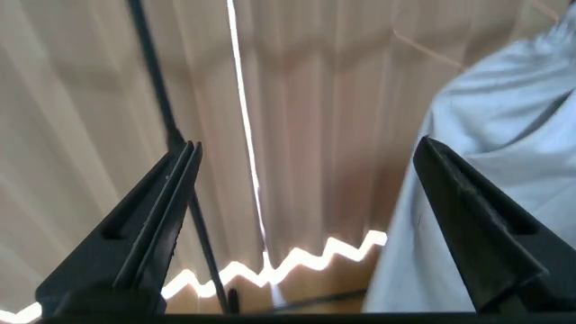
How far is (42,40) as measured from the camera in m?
0.534

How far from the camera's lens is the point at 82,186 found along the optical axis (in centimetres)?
73.2

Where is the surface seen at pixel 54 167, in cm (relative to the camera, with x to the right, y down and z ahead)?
(-55.0, 1.1, 69.4)

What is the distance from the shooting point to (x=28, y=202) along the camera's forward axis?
732mm

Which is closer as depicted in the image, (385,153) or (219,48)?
(219,48)

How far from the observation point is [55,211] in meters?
0.766

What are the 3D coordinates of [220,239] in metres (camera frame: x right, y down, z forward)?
(-0.210, 0.254, 0.964)

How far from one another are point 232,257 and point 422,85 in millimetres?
817

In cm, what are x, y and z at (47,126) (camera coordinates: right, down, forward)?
(-51.3, -8.0, 62.6)

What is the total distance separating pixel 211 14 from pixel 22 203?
0.673m

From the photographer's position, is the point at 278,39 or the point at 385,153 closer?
the point at 278,39

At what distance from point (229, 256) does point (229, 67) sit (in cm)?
67.2

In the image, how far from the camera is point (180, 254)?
1.009m

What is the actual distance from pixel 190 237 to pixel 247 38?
64.0cm

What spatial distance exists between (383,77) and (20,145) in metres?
0.871

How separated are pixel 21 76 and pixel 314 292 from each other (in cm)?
105.6

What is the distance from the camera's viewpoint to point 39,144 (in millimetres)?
653

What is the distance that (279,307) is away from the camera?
1.060 meters

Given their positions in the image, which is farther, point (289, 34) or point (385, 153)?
point (385, 153)

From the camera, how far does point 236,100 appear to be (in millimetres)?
673

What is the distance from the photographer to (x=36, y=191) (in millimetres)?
721
